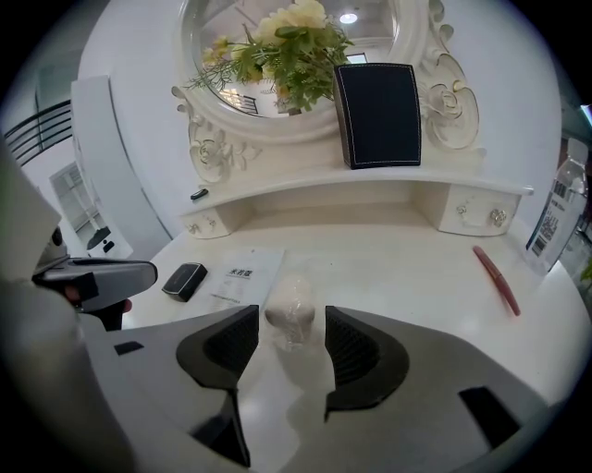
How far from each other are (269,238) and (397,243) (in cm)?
19.7

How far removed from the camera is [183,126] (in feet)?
0.956

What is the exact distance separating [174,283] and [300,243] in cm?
20.9

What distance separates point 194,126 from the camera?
252 mm

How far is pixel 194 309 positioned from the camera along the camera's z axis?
149 mm

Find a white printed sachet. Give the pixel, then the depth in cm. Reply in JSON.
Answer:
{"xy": [248, 273], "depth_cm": 18.1}

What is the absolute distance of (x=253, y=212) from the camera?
35.6 centimetres

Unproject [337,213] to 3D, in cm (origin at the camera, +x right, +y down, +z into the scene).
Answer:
(8.1, -4.5, 25.5)

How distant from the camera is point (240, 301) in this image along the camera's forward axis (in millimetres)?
147

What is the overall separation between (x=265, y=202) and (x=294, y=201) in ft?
0.256

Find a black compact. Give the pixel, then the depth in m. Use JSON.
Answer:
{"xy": [186, 280], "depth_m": 0.172}

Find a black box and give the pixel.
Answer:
(378, 115)

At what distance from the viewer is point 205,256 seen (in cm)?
25.1

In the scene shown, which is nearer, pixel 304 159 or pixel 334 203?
pixel 304 159

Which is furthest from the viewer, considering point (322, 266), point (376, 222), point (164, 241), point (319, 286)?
point (164, 241)

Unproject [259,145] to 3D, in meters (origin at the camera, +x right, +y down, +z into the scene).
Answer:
(-0.073, -0.194, 0.257)

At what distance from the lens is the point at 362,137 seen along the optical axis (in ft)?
0.404

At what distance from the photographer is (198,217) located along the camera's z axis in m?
0.276

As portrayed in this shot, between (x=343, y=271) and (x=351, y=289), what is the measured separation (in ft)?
0.084

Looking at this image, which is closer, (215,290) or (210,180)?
(215,290)

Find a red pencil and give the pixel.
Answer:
(498, 280)
